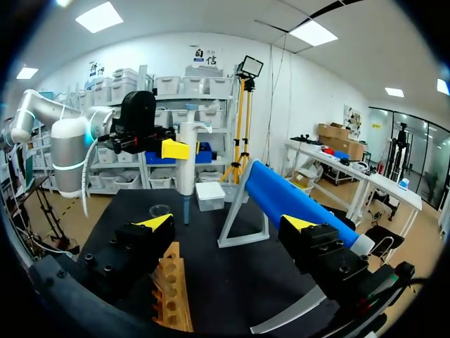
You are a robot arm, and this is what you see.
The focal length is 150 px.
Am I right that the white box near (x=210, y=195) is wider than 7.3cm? yes
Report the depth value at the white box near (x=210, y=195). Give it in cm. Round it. about 56cm
